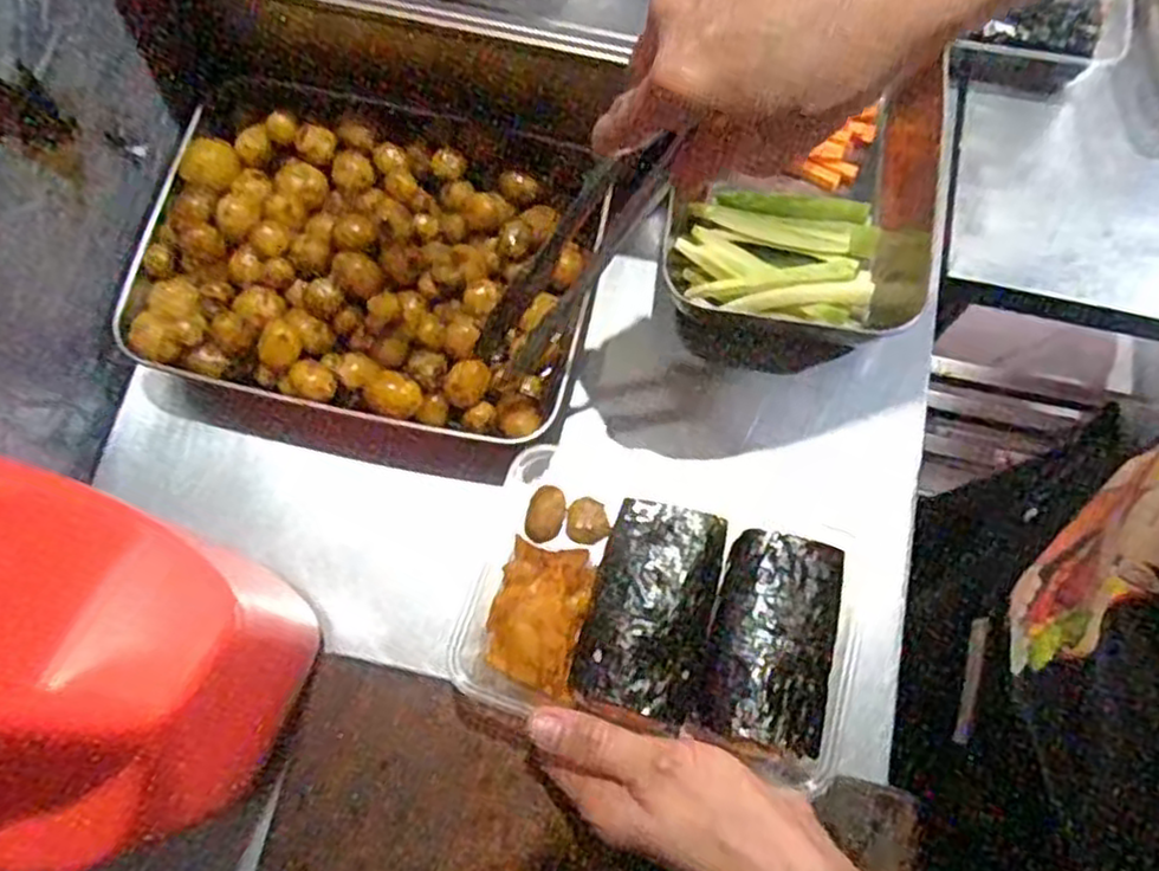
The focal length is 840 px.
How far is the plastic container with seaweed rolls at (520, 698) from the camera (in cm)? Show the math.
Endpoints: (481, 562), (848, 693)
Physical size ≈ 18.0 cm
Size in pixels = sqrt((848 - 481)^2 + (693 - 562)^2) = 390 px
Depth = focal length * physical size / size in pixels = 840 * 18.0 / 390 = 38.8 cm
